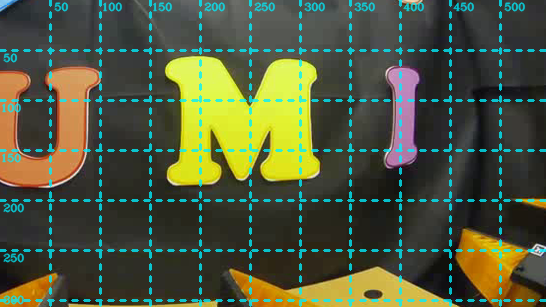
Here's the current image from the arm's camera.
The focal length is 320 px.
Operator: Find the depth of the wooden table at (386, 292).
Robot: Approximately 74.9 centimeters
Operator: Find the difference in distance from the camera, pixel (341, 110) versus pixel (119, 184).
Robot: Approximately 18.5 centimeters
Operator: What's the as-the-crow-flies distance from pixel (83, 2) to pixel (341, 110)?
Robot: Approximately 65.9 centimeters
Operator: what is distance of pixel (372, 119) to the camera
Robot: Approximately 79.5 centimeters
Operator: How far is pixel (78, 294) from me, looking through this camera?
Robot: Approximately 53.8 centimeters
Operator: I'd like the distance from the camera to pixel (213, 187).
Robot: Approximately 63.7 centimeters
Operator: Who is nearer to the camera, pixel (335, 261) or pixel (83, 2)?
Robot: Pixel (83, 2)
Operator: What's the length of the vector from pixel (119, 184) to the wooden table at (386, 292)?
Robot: Approximately 74.8 centimeters
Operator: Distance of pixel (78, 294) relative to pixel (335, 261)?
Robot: Approximately 63.2 centimeters
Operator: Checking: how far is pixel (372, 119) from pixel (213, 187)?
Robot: Approximately 45.0 centimeters
